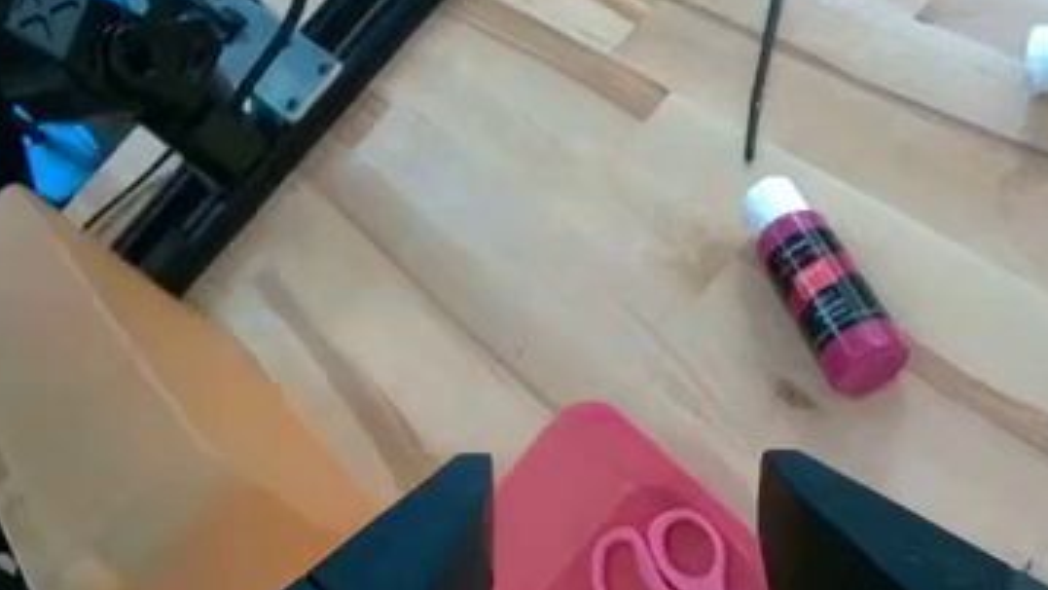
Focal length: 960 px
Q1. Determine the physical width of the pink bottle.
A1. 3.1 cm

